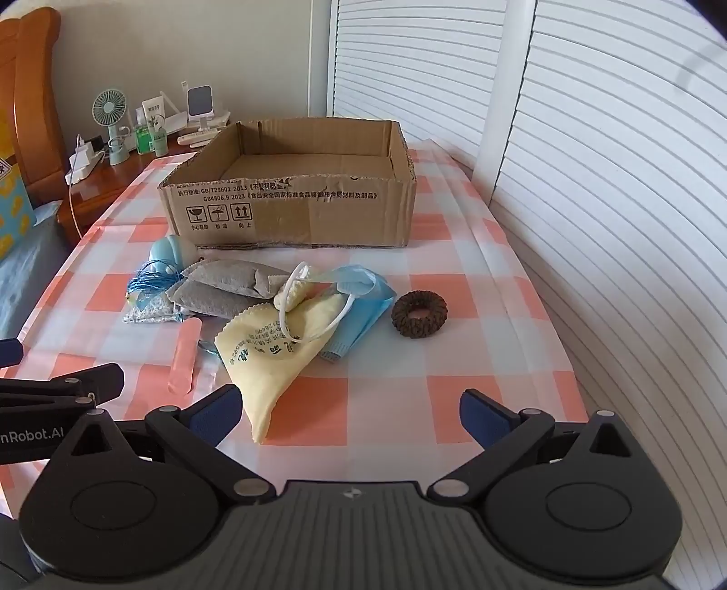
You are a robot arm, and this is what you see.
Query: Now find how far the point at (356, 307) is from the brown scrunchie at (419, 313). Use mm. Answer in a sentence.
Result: Taking depth into account, the brown scrunchie at (419, 313) and the point at (356, 307) are 53 mm apart.
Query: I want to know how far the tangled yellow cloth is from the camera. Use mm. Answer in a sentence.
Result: The distance between the lens and the tangled yellow cloth is 232 mm.
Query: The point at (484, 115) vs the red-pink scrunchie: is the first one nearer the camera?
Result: I can't find the red-pink scrunchie in this picture.
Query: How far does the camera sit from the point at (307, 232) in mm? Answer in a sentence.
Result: The range from the camera to the point at (307, 232) is 326 mm.
